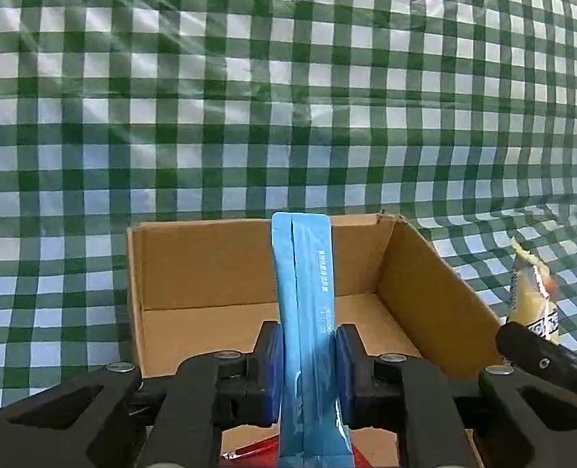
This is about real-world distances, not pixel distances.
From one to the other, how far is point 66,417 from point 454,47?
77.1 centimetres

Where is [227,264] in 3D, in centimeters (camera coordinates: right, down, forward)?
(-6.1, 3.1, 48.6)

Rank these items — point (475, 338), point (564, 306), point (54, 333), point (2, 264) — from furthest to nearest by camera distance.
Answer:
point (564, 306), point (2, 264), point (54, 333), point (475, 338)

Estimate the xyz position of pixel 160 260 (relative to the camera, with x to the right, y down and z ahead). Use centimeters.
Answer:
(-12.3, 2.6, 46.1)

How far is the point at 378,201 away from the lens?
2.440 ft

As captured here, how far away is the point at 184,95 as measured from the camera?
23.68 inches

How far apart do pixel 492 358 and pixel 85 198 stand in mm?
507

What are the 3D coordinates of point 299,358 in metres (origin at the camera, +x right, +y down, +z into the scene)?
(0.003, 0.037, 0.141)

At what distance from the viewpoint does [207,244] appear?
18.37 inches

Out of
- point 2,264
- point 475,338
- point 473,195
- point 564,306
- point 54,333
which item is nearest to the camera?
point 475,338

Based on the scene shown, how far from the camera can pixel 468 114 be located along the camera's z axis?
745 mm

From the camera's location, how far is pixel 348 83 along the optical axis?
0.673m

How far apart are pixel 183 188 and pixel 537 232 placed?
1.948 ft

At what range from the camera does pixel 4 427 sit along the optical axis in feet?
0.219

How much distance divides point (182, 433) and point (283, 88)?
61.5cm

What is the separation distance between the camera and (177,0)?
562 mm

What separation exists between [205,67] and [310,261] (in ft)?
1.667

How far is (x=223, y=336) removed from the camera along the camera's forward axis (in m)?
0.481

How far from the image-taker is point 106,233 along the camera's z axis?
61.2 cm

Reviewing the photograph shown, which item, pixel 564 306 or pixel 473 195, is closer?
pixel 564 306

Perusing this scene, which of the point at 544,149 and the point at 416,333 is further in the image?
the point at 544,149

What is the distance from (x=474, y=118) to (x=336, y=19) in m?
0.288

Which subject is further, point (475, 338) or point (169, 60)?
point (169, 60)
